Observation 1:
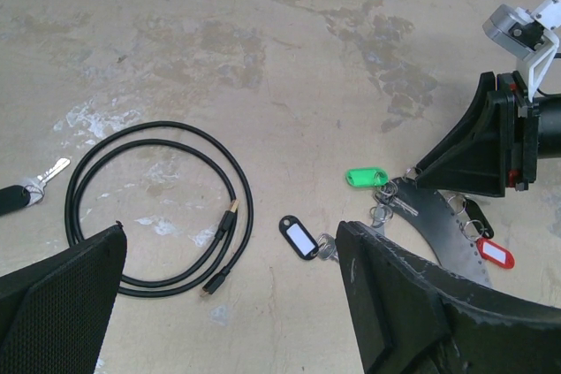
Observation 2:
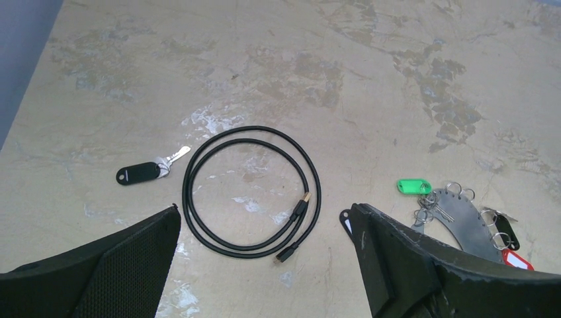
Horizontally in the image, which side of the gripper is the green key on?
right
